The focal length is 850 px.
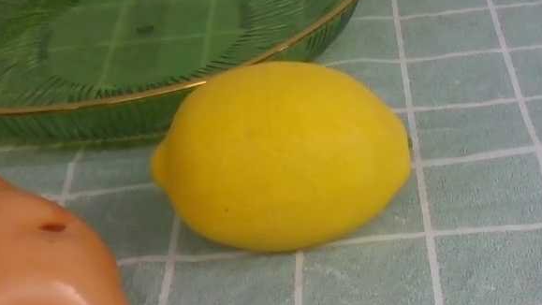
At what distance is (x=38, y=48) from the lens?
0.460 m

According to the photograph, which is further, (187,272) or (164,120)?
(164,120)

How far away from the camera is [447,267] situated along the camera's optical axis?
29.2 cm

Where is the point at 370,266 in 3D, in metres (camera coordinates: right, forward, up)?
(0.035, 0.299, -0.041)

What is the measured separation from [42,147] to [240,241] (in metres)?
0.129

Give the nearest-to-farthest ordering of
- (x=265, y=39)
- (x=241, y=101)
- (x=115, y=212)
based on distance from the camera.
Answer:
(x=241, y=101) → (x=115, y=212) → (x=265, y=39)

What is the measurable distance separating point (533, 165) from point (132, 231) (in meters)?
0.159

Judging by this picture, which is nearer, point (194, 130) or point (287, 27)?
point (194, 130)

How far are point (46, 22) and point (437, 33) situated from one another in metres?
0.211

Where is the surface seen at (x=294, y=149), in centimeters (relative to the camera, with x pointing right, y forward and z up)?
(0.8, 27.7, 0.1)

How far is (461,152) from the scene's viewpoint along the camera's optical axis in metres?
0.341

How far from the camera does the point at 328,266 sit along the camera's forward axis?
0.992 feet

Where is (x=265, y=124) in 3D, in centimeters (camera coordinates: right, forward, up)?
(-0.2, 27.9, 0.9)

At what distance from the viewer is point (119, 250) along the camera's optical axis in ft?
1.072

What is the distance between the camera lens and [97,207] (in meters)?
0.350

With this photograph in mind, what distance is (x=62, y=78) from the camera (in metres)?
0.431

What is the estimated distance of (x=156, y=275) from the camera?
313 mm

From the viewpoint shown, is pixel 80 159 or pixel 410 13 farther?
pixel 410 13

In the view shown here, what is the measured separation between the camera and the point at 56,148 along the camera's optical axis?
385mm

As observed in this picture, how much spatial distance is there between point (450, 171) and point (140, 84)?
0.162 metres

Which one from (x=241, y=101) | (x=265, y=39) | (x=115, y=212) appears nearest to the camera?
(x=241, y=101)

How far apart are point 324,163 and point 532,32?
0.581 ft

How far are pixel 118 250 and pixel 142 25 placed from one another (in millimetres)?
172
